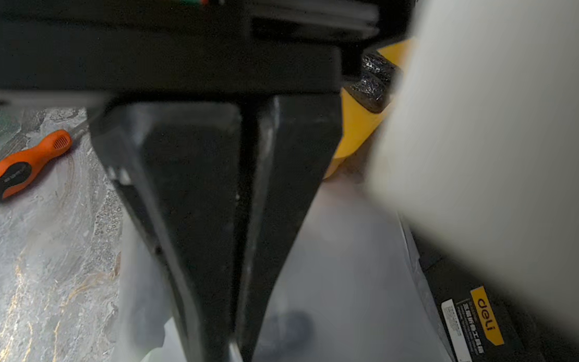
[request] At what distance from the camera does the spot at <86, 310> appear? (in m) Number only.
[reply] 0.314
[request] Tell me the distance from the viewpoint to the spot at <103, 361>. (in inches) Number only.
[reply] 11.6
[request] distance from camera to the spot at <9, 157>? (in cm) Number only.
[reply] 34.6
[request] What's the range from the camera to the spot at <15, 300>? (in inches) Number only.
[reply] 11.8
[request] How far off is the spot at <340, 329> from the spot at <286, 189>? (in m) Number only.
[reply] 0.329
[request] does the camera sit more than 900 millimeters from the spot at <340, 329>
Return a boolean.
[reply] False
